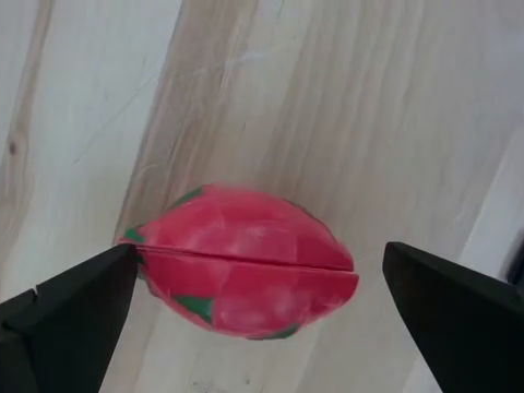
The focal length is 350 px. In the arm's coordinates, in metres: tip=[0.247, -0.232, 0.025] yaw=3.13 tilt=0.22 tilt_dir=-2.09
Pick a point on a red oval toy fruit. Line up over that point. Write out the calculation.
Red oval toy fruit: pixel (248, 268)
Spot straight below the gripper: (263, 261)
Error right in the picture ~ -0.008 m
Error up in the picture ~ 0.005 m
Picture right, in the arm's axes = (cos(yaw), sin(yaw)) = (cos(3.13), sin(3.13)) = (-1.000, 0.012)
Picture up, in the arm's axes = (-sin(yaw), cos(yaw)) = (-0.012, -1.000)
Move = error right * picture right + error up * picture up = -0.008 * (-1.000, 0.012) + 0.005 * (-0.012, -1.000) = (0.008, -0.005) m
New position = tip + move = (0.247, -0.232) + (0.008, -0.005) = (0.255, -0.237) m
Distance to move = sqrt(0.008**2 + (-0.005)**2) = 0.009 m
Lined up to begin with (within 0.02 m)? 0.009 < 0.02, so yes
